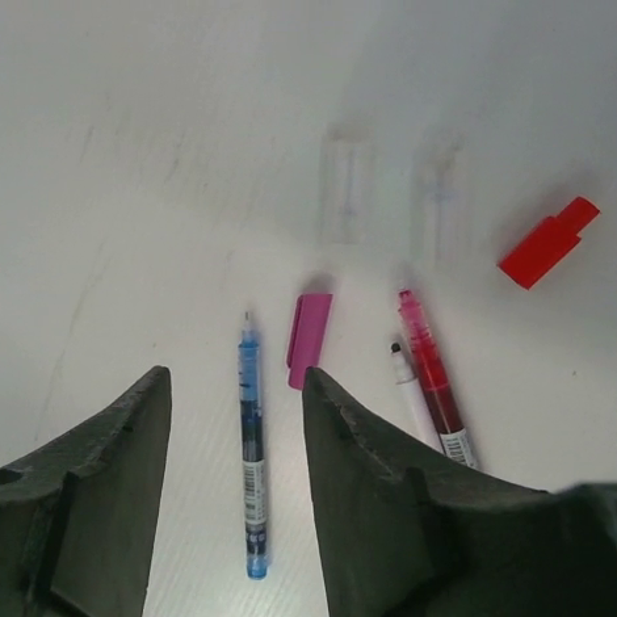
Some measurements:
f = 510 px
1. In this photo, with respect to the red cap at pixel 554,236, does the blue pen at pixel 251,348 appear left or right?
left
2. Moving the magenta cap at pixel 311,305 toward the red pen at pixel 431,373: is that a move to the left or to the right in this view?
right
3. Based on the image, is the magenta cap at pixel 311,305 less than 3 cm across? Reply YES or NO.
YES.
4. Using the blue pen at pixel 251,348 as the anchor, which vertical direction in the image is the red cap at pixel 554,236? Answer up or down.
up
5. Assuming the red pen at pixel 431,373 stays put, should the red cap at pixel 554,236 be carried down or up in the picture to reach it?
down
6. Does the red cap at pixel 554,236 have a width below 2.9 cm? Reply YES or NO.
YES.
